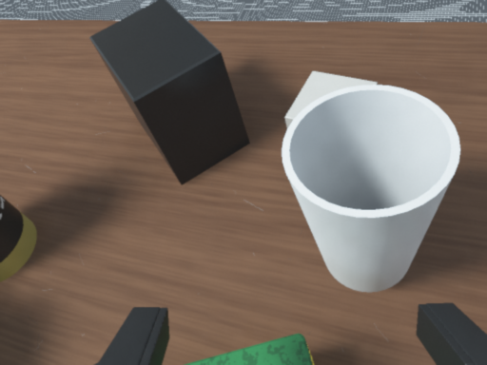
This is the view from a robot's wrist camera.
If I'm looking through this camera, how far away is the cup? Tell me briefly.
It's about 22.3 centimetres away.
Is 20 centimetres more than the distance from the fingertips to the point at (382, 89)? (Y/N)
Y.
How far past the fingertips, in the pointing direction, is the block near (174, 87)? Tell me briefly.
12.2 centimetres in the pointing direction.
